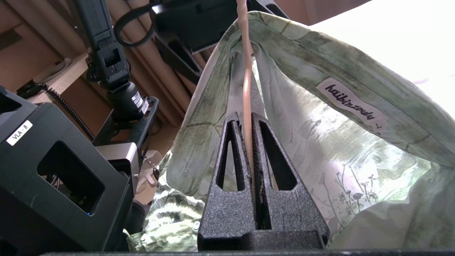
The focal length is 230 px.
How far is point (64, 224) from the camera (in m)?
0.353
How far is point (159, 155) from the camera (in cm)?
151.4
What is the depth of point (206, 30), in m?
0.223
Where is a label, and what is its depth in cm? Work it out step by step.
Pixel: (18, 134)
Endpoints: (9, 143), (30, 122)
Apparent span = √((30 − 9)² + (143 − 122)²) = 30 px
Real span ≈ 3.8 cm
Depth = focal length × real span / apparent span = 230 × 3.8 / 30 = 29.1 cm
